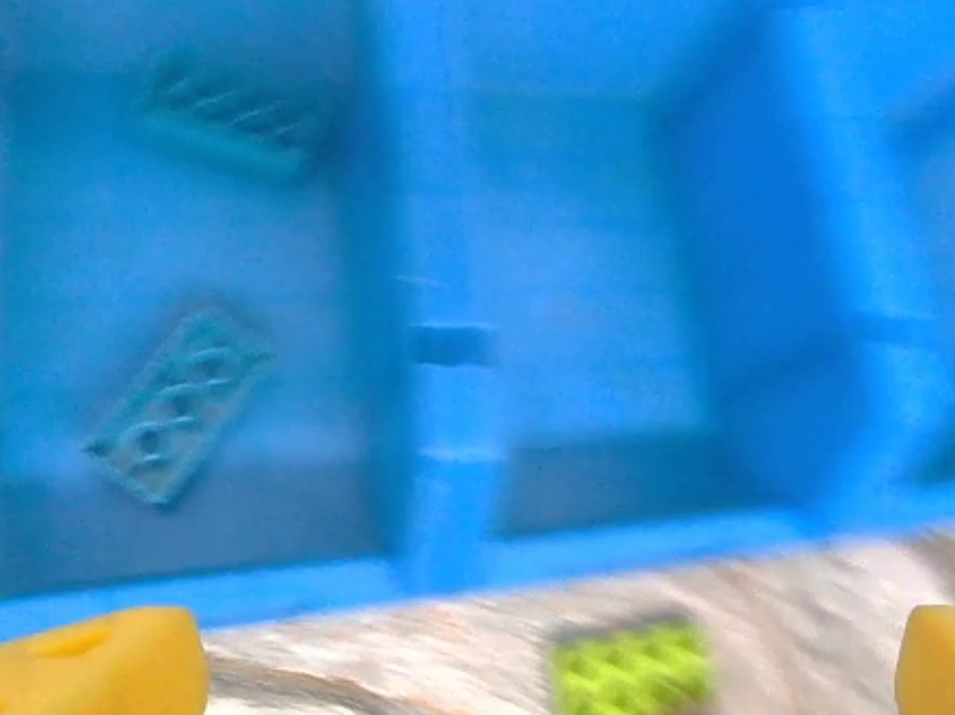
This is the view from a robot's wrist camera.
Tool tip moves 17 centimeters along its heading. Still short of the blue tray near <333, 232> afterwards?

yep

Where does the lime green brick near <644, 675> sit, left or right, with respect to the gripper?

right

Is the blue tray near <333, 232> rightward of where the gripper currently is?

nope

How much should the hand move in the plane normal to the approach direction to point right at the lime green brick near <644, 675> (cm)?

right: 3.9, down: 19.2

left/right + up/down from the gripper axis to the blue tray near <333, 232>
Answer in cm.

left: 9.0, down: 4.2

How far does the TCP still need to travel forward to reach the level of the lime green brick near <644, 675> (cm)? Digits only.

17.4

